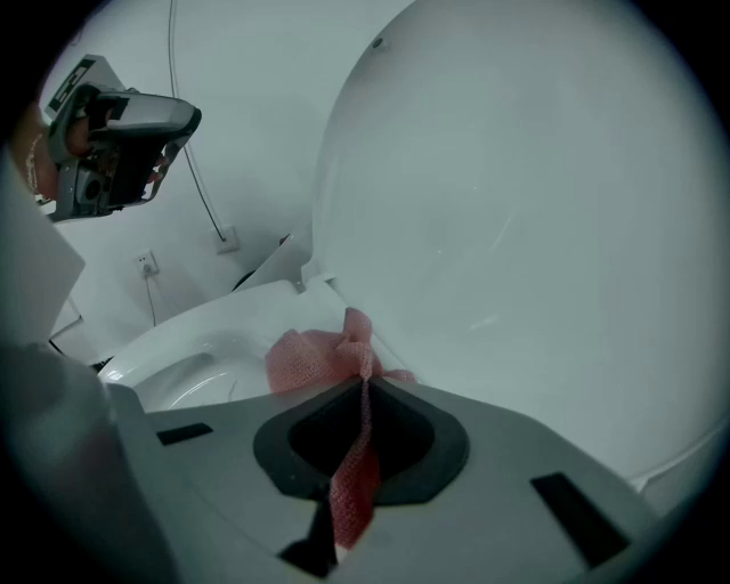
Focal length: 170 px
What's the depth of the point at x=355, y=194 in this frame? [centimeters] Somewhere near 15.8 centimeters.
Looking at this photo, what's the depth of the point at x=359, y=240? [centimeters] Estimated at 16.7 centimeters.
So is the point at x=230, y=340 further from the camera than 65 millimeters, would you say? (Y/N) Y.
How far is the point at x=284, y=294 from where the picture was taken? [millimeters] Around 201 millimeters.
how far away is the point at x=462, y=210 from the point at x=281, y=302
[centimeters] Around 19.7 centimeters.
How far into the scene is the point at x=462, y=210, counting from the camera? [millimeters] Roughly 94 millimeters from the viewpoint.
